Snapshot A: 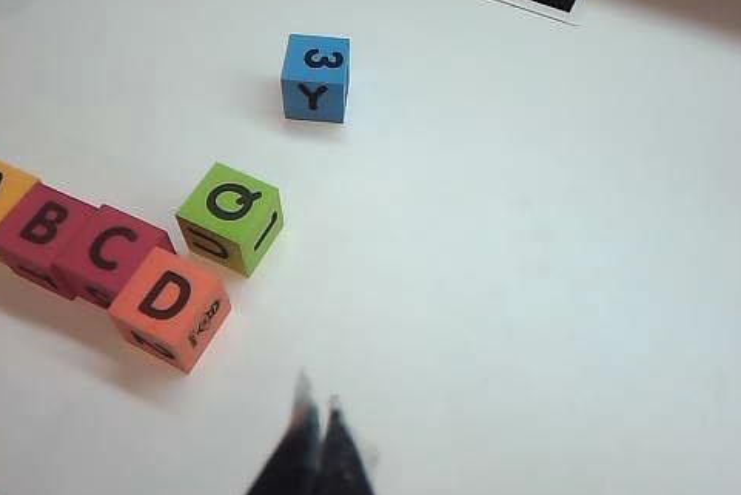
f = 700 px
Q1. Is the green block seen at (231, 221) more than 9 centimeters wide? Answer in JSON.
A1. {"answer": false}

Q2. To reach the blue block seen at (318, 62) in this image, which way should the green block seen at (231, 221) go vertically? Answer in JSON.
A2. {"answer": "up"}

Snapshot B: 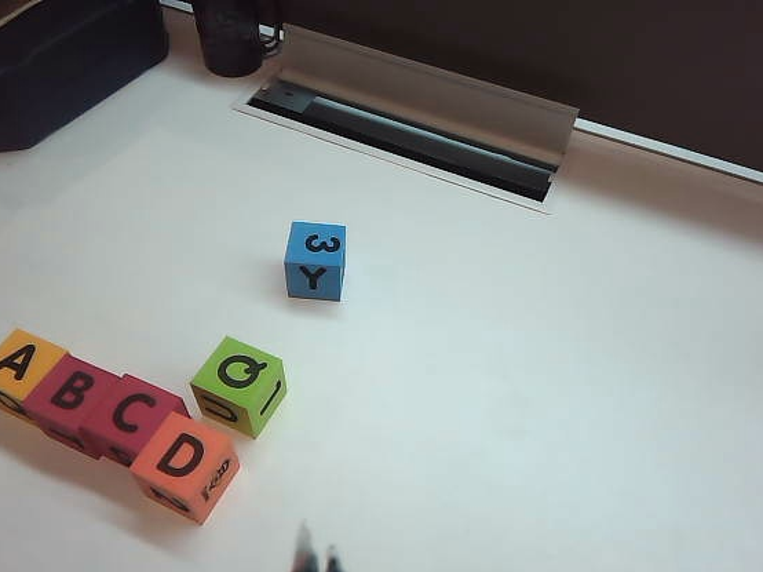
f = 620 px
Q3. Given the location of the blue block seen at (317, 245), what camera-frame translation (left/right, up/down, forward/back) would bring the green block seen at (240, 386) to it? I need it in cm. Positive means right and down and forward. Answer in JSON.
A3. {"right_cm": 5.0, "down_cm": -11.9, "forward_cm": 8.9}

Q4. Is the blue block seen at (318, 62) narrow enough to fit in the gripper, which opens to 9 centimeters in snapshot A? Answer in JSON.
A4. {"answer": true}

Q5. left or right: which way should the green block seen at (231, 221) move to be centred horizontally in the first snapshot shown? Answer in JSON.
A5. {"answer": "right"}

